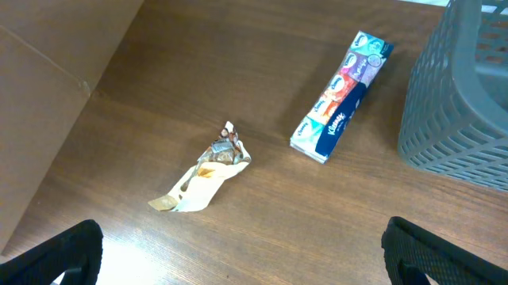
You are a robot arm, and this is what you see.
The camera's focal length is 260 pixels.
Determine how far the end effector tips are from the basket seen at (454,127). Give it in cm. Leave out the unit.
27.4

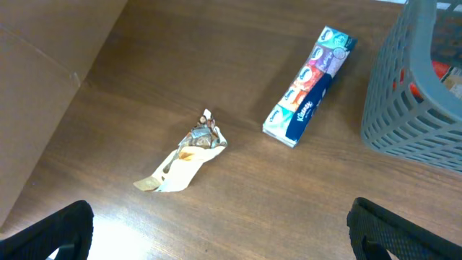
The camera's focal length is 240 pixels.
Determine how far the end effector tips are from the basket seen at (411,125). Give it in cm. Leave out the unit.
29.3

